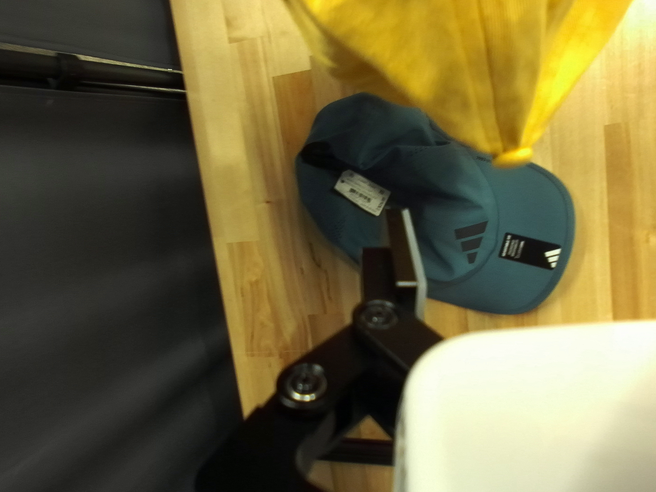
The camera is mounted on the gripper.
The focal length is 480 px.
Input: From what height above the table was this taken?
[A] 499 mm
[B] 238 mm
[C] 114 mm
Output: [A]
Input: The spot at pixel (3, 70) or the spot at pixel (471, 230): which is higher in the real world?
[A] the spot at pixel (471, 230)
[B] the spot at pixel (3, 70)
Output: [B]
